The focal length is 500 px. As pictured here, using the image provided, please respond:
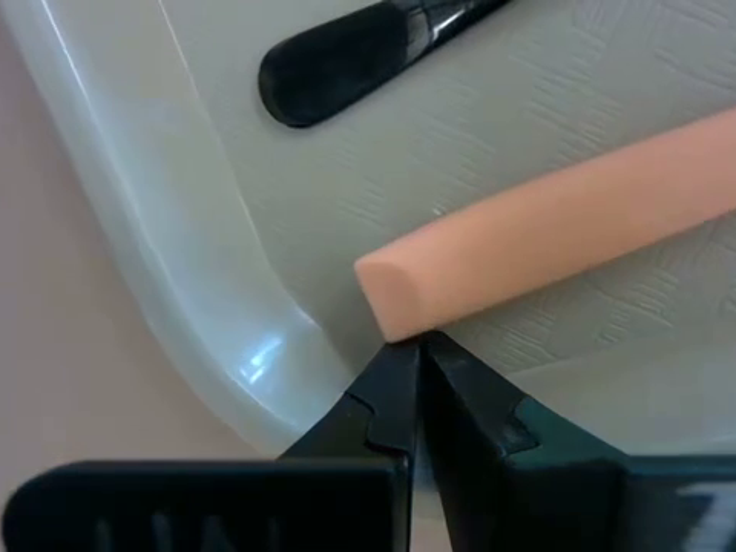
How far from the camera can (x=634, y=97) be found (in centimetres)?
8.6

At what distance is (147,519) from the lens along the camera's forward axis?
1.36 inches

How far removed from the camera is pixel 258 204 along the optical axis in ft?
0.354

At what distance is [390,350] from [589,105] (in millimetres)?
58

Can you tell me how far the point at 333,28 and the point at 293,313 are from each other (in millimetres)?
60

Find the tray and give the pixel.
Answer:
(140, 215)

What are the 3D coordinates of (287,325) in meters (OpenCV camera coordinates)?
(-0.018, 0.011, 0.115)

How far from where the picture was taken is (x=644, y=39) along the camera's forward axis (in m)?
0.083

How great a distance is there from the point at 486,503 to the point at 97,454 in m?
0.121

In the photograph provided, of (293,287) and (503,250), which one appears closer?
(503,250)

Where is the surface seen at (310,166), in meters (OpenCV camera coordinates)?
(-0.012, -0.022, 0.102)

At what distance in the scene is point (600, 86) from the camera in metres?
0.087

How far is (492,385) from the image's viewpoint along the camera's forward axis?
0.252 ft

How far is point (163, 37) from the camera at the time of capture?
0.105m

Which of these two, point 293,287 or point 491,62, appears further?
point 293,287

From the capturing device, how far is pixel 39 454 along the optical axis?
14.8cm

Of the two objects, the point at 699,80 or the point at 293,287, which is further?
the point at 293,287

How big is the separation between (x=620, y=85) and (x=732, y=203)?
28 mm

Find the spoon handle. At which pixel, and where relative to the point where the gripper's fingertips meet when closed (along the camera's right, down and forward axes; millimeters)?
(353, 55), offset (-17, -59, -15)
